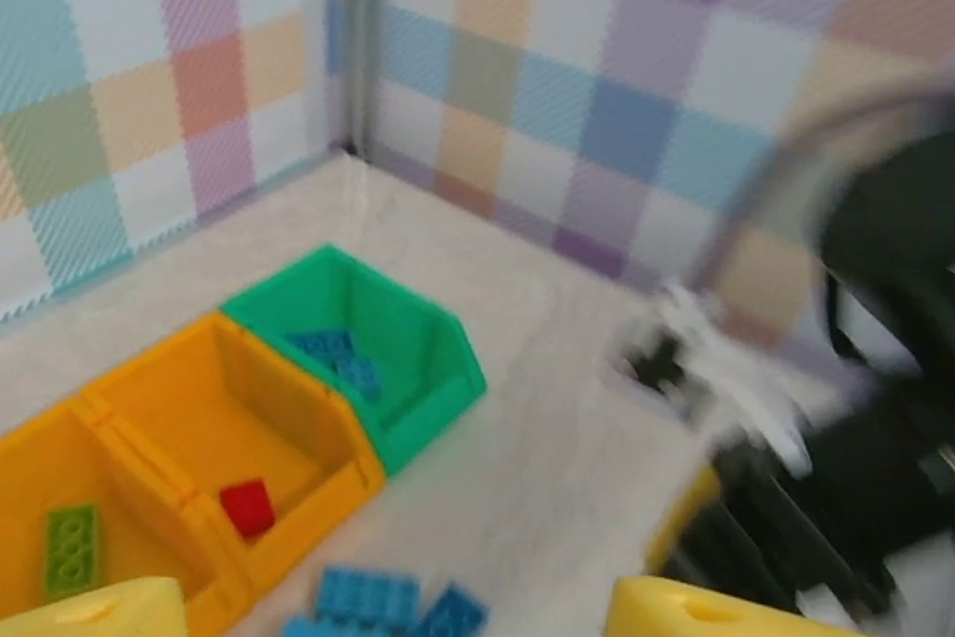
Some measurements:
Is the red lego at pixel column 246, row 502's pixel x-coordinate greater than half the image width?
No
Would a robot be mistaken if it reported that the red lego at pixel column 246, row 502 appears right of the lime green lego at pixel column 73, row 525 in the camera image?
No
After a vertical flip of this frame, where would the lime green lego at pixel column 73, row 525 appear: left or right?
Left
